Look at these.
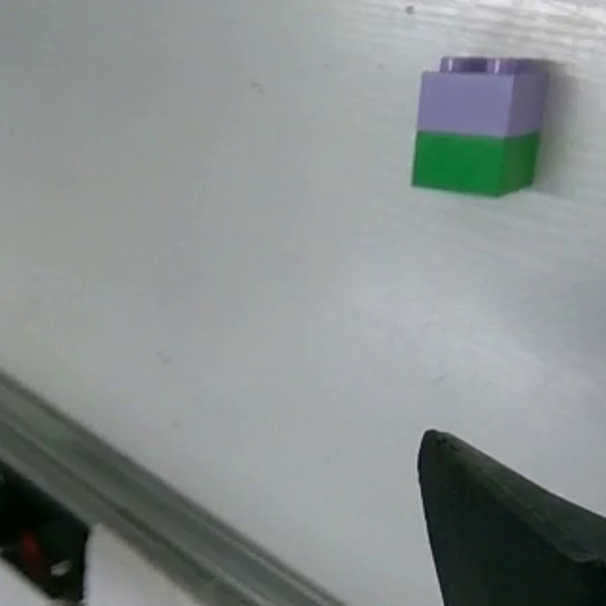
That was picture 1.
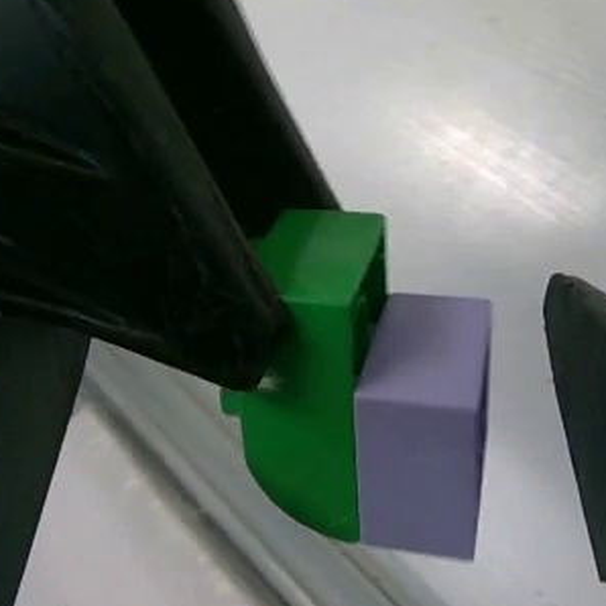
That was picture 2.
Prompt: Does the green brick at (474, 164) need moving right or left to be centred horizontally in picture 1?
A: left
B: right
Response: A: left

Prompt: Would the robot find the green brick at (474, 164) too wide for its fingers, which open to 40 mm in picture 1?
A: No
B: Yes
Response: A: No

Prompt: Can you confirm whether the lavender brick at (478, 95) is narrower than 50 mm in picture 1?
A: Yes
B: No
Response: A: Yes

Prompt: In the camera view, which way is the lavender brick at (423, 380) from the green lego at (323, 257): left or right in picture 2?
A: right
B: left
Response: A: right

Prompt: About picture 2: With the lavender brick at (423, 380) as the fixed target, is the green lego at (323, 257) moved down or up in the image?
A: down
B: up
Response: A: down

